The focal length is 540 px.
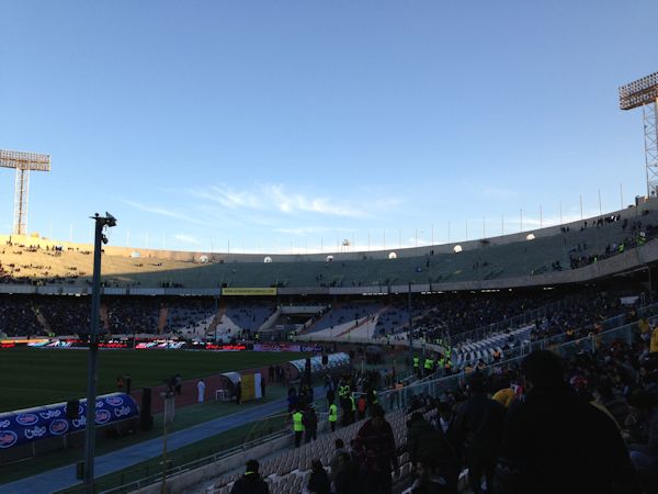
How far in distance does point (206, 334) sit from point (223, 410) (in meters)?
54.3

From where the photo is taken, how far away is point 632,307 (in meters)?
28.9

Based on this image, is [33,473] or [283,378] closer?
[33,473]

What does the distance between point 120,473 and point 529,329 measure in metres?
29.2

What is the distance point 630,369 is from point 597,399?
3.62 m

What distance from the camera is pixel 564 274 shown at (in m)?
52.9

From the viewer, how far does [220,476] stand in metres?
15.3

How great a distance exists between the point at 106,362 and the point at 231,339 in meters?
24.1

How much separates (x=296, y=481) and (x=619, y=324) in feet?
61.0

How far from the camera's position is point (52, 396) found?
96.6 feet

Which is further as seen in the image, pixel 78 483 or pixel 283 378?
pixel 283 378

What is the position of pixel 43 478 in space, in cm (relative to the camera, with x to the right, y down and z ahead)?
(-857, 692, 1631)

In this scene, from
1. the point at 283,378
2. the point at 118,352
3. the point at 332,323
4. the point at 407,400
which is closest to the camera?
the point at 407,400

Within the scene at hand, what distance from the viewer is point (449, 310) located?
66.2m

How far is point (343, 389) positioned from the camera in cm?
2064

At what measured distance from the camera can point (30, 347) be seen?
63.5m

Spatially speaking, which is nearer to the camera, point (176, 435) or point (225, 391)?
point (176, 435)

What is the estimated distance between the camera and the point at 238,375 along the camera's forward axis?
29.5 meters

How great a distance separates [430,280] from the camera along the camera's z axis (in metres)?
75.7

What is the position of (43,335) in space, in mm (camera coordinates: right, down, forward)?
(-39581, 12232, 75375)

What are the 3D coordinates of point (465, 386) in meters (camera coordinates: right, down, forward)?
(4.11, 4.21, 16.39)

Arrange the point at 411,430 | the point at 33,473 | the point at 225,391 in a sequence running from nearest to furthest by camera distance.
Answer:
the point at 411,430
the point at 33,473
the point at 225,391

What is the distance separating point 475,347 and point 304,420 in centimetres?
2307
